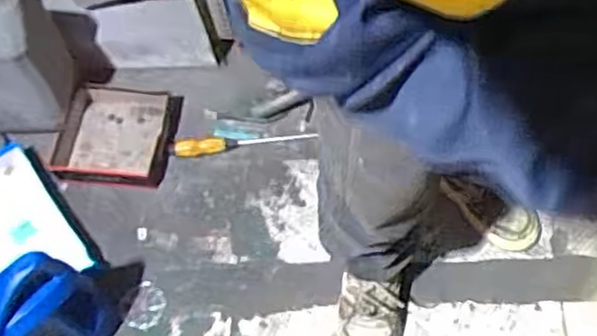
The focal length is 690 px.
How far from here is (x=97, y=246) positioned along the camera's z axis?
1.427 meters

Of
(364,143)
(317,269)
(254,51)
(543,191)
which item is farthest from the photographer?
(317,269)

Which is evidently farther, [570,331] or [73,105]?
[73,105]

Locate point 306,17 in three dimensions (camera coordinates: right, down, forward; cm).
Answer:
(0.5, -8.0, 37.7)

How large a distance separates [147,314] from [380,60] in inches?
43.92

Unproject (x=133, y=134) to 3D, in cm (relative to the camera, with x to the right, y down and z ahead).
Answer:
(-35.0, -7.1, 154.7)

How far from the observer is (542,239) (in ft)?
4.321

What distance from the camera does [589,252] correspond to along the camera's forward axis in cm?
129.6

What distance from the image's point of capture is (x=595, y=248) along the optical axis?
1.295 meters

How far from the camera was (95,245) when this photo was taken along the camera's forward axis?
1422 mm

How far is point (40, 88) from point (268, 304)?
703mm

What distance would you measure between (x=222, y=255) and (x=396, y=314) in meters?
0.383

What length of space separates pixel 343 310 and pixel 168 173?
497mm

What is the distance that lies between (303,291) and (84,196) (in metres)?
0.495

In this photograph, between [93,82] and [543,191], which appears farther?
[93,82]

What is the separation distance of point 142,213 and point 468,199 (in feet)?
2.168

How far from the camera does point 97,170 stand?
1.529 meters

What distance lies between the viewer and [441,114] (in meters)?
0.363

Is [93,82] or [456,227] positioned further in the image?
[93,82]

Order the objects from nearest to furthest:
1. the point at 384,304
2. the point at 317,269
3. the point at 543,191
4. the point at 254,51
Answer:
1. the point at 543,191
2. the point at 254,51
3. the point at 384,304
4. the point at 317,269

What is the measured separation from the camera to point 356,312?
1231mm

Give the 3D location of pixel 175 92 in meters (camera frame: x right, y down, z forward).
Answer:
(-0.266, -0.165, 1.584)

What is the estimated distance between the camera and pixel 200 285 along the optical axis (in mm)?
1385
